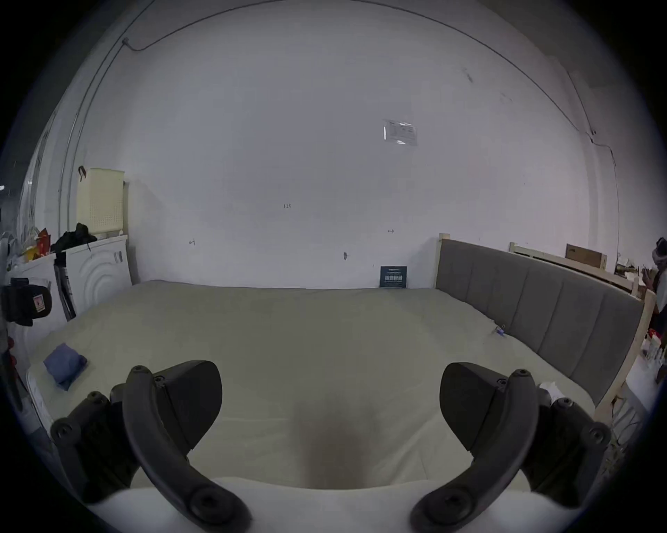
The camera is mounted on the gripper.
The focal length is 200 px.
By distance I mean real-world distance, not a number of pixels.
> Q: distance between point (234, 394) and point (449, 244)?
Straight line: 118.5 centimeters.
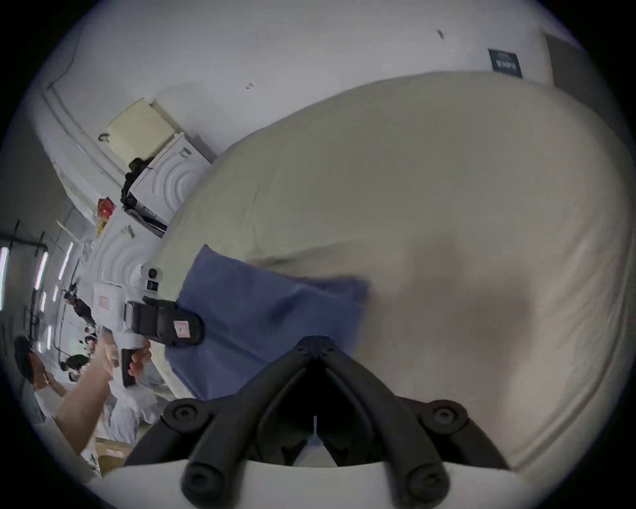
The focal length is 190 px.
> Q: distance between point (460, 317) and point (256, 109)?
Straight line: 123.9 centimeters.
